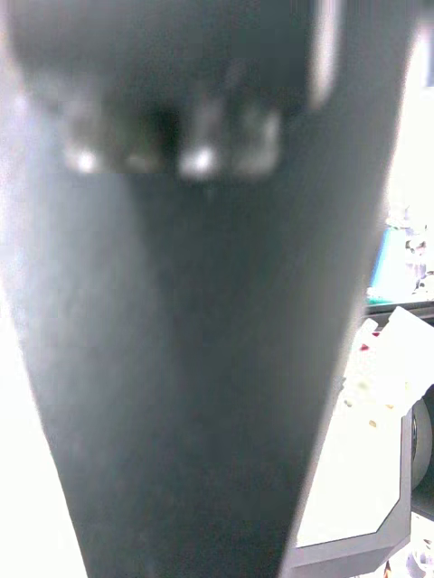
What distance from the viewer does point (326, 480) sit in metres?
0.218

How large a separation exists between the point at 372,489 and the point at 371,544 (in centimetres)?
3.5

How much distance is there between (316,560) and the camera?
21.3cm

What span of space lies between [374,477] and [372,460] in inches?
0.42

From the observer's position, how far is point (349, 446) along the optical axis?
22.8 cm

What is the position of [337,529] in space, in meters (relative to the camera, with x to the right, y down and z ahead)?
(0.077, 0.147, 0.215)

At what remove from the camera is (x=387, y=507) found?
0.230 m

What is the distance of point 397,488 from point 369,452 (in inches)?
1.29

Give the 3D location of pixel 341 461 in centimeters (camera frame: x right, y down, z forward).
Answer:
(8.2, 10.9, 22.4)

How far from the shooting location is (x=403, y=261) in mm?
2331

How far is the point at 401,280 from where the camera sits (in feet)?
7.496

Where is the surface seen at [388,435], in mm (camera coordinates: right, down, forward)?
(121, 100, 241)

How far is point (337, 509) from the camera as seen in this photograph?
217 millimetres

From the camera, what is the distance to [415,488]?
0.964ft

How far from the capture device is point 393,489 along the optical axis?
234 millimetres
